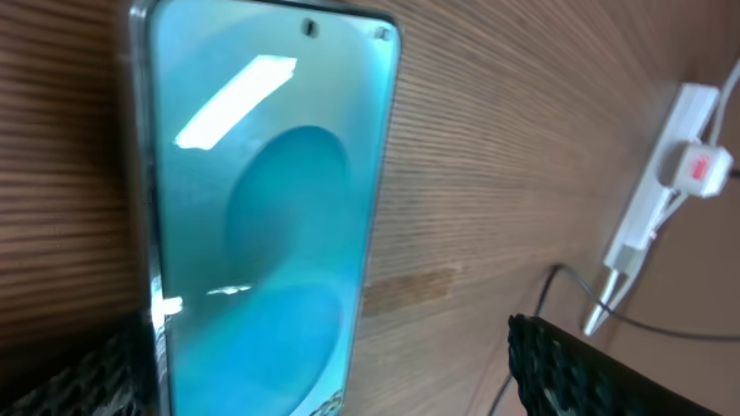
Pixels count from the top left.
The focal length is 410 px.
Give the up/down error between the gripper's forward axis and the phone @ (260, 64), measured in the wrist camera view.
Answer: 5.9 centimetres up.
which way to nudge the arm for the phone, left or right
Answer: Left.
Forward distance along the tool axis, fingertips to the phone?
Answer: Approx. 1.6 centimetres.
